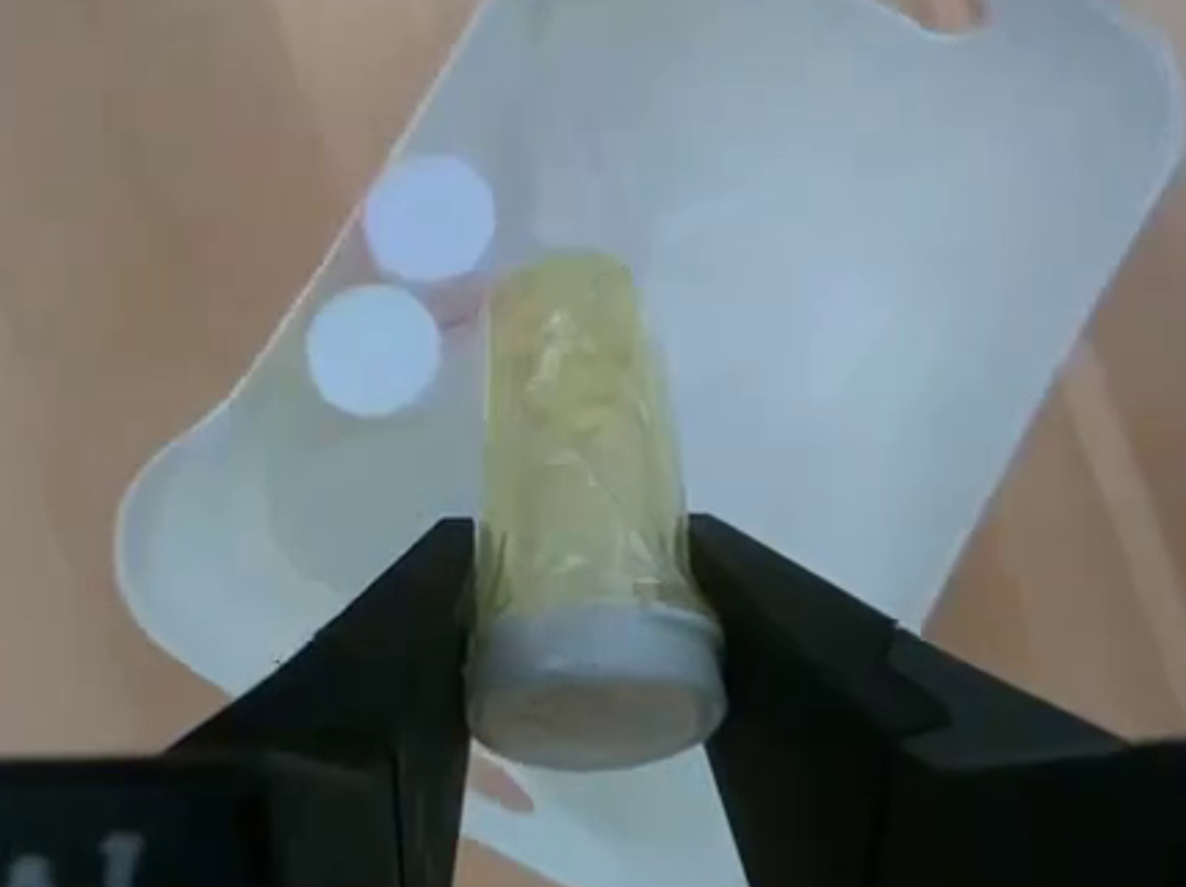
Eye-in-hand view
Let me know whether the white cap at (374, 330) exceeds 1 cm in width. (Y/N) Y
Find the distance between the white cap at (374, 330) and the camera. Use a full sentence. Relative to the camera, the white cap at (374, 330) sits at a depth of 17.7 cm.
